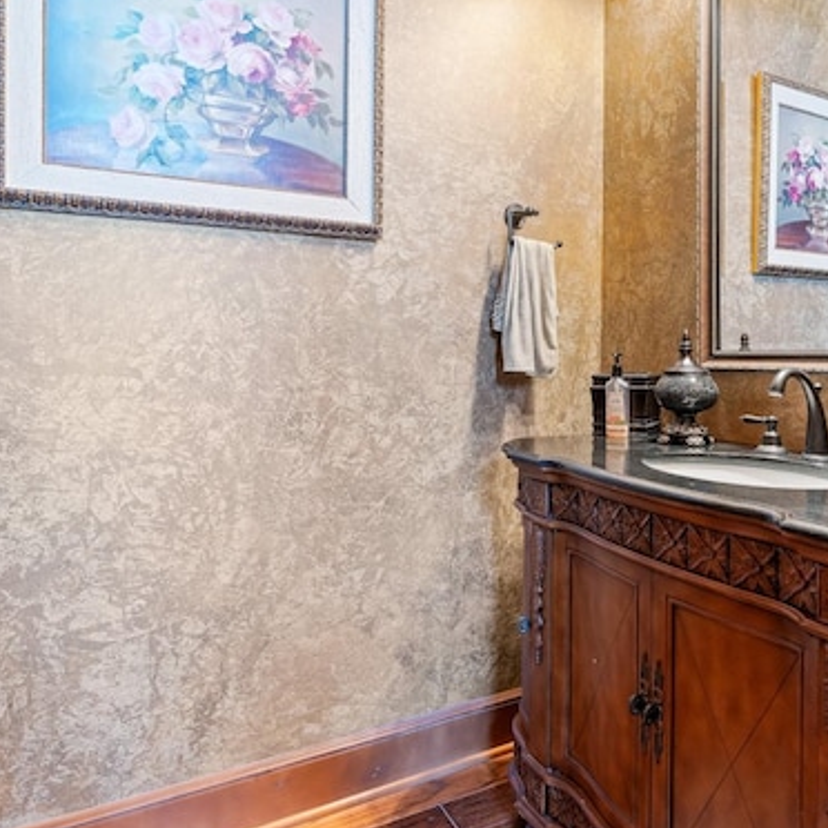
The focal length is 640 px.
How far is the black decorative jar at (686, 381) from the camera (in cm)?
158.6
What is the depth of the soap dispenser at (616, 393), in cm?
166.5
